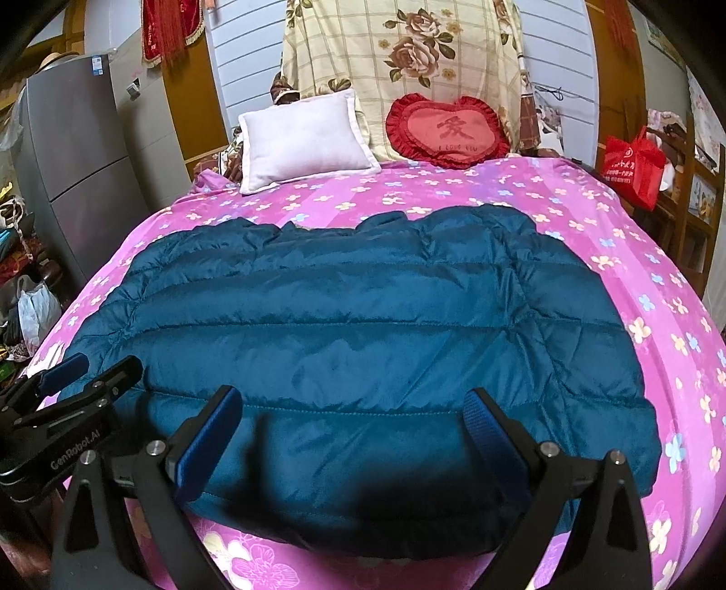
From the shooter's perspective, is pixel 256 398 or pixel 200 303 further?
pixel 200 303

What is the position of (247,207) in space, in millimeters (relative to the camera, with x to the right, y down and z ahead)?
(-262, -259, 633)

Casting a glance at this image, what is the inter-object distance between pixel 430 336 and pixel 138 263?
365mm

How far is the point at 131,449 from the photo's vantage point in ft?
0.40

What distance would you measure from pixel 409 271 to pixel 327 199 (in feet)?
1.50

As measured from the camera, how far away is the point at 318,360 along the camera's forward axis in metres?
0.15

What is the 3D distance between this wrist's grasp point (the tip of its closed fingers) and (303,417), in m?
0.03

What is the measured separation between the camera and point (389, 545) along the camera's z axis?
0.09 meters

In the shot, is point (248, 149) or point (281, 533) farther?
point (248, 149)

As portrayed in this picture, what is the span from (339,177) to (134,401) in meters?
0.73

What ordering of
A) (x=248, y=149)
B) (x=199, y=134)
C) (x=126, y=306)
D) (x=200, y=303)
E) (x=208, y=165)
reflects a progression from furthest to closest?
(x=199, y=134)
(x=208, y=165)
(x=248, y=149)
(x=126, y=306)
(x=200, y=303)

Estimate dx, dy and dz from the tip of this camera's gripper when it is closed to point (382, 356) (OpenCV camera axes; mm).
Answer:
(16, -12, 16)

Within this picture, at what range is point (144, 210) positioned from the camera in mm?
1136

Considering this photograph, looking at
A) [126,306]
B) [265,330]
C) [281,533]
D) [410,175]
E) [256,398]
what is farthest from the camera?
[410,175]

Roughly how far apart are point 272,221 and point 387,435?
498mm

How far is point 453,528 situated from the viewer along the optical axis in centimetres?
8.8

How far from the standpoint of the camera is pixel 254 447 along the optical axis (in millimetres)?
118

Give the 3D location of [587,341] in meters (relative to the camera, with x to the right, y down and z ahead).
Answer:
(0.144, 0.019, 0.122)

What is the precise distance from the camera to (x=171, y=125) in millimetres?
1038

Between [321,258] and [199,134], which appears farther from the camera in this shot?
[199,134]

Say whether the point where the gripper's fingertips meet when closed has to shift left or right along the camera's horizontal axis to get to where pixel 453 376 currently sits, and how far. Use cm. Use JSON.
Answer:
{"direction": "right", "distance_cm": 5.4}

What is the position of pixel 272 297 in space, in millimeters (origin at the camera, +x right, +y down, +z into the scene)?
(-51, -8, 178)

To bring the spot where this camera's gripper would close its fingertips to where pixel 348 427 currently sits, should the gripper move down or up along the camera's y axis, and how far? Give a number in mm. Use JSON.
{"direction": "down", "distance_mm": 20}

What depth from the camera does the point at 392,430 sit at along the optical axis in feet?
0.40

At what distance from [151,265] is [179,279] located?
0.12m

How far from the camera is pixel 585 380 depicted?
0.367 feet

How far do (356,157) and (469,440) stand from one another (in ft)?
2.68
